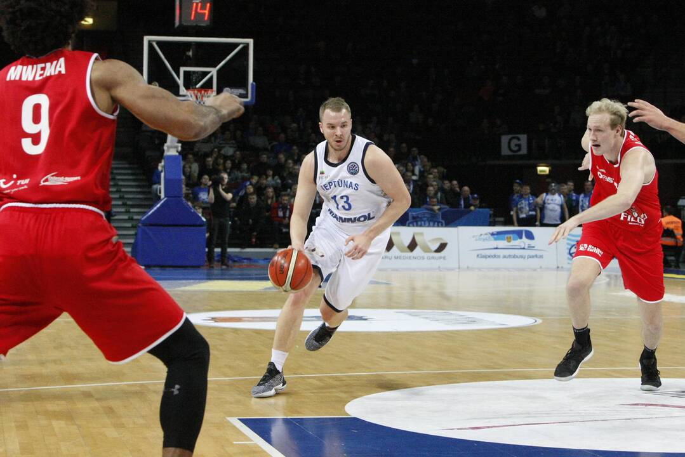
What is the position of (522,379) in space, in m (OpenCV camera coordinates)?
(1.30, 1.09, 6.58)

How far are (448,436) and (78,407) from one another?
7.51ft

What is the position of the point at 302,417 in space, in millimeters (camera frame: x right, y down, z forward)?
(-230, 1088, 5215)

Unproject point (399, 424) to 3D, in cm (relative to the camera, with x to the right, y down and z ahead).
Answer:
(32, 109, 505)

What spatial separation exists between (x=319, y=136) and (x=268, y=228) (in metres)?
5.19

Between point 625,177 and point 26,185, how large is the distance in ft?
12.9

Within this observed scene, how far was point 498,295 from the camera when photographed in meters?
14.0

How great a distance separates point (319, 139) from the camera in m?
24.8

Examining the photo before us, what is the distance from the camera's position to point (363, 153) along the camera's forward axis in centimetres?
635

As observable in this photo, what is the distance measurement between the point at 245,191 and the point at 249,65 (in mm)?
3997

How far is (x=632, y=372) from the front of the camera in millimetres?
6980

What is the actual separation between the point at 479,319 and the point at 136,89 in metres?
8.14

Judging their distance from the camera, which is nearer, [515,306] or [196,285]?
[515,306]

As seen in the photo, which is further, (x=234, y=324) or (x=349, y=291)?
(x=234, y=324)

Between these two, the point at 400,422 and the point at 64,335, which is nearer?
the point at 400,422

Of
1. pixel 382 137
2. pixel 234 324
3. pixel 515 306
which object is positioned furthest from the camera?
pixel 382 137

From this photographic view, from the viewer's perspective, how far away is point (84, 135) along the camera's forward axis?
3076 millimetres

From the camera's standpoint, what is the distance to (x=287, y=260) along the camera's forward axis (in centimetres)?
586

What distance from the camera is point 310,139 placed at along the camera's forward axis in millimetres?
24453

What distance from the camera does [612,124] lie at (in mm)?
5871

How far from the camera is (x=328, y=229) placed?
21.3 ft

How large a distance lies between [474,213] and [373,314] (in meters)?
10.9

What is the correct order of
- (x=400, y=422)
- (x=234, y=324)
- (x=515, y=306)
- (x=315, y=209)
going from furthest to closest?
(x=315, y=209) → (x=515, y=306) → (x=234, y=324) → (x=400, y=422)
